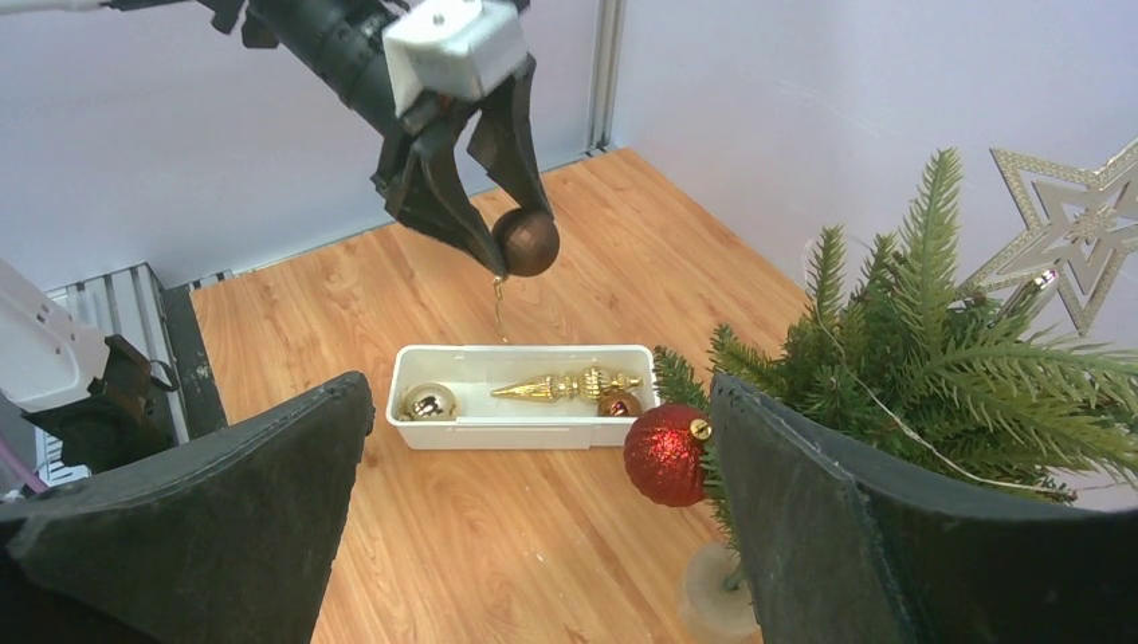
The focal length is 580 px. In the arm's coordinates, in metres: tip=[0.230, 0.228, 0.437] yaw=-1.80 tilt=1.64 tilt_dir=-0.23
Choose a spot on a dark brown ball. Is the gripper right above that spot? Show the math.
Dark brown ball: at (528, 235)
Going straight down, the gripper lands: below the picture
Gap right in the picture ~ -0.012 m
Gap up in the picture ~ 0.208 m
Picture right, in the arm's axes = (cos(yaw), sin(yaw)) = (cos(-1.80), sin(-1.80)) = (-0.227, -0.974)
Picture up, in the arm's axes = (-sin(yaw), cos(yaw)) = (0.974, -0.227)
Move = gap right * picture right + gap up * picture up = -0.012 * (-0.227, -0.974) + 0.208 * (0.974, -0.227) = (0.205, -0.036) m
Target = tip + move = (0.230, 0.228) + (0.205, -0.036) = (0.435, 0.192) m
Distance to move = sqrt(0.205**2 + (-0.036)**2) = 0.208 m
Lined up (within 0.02 m)? 0.208 >= 0.02, so no
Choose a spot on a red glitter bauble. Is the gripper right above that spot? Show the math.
Red glitter bauble: at (670, 432)
Going straight down, the gripper lands: below the picture
Gap right in the picture ~ 0.072 m
Gap up in the picture ~ 0.080 m
Picture right, in the arm's axes = (cos(yaw), sin(yaw)) = (cos(-1.80), sin(-1.80)) = (-0.227, -0.974)
Picture up, in the arm's axes = (-sin(yaw), cos(yaw)) = (0.974, -0.227)
Move = gap right * picture right + gap up * picture up = 0.072 * (-0.227, -0.974) + 0.080 * (0.974, -0.227) = (0.062, -0.088) m
Target = tip + move = (0.230, 0.228) + (0.062, -0.088) = (0.292, 0.140) m
Distance to move = sqrt(0.062**2 + (-0.088)**2) = 0.108 m
Lined up (within 0.02 m)? 0.108 >= 0.02, so no
